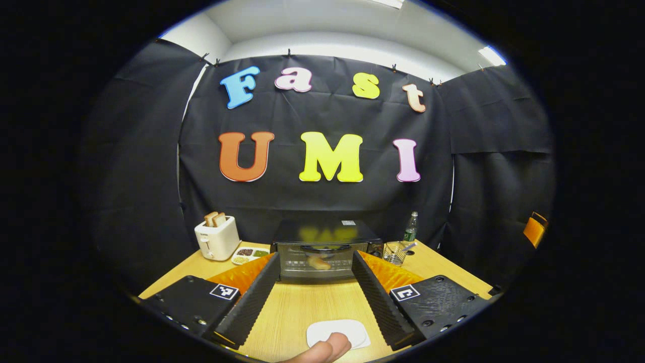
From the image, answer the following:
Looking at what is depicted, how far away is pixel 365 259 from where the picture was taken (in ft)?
0.413

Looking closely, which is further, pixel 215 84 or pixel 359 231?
pixel 215 84

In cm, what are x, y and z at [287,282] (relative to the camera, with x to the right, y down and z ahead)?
(-10.7, 36.6, 43.2)

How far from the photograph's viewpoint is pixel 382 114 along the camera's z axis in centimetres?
83.7

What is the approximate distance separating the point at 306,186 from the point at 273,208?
0.702 ft

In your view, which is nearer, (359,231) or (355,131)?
(359,231)

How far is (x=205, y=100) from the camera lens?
0.637 m

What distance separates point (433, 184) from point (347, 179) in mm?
582

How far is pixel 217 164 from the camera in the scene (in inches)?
28.26

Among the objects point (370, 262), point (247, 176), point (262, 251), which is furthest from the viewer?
point (247, 176)

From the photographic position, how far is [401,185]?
837 mm

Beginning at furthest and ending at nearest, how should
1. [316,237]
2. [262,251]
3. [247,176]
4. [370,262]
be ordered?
[247,176], [262,251], [316,237], [370,262]

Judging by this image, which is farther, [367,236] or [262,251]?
[262,251]

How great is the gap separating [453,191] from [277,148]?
1.174 meters

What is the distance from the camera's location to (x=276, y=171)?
783 mm

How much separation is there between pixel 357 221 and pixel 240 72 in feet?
3.858

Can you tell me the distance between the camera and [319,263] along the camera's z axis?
16.62 inches

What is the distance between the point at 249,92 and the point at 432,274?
133.9cm

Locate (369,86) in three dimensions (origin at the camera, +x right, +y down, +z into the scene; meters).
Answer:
(0.314, -0.717, 0.826)

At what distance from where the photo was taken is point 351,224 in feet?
1.861

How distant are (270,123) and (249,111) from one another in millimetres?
158

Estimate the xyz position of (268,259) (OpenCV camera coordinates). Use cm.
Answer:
(-4.7, 7.8, 12.7)

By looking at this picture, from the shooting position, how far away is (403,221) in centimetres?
85.2
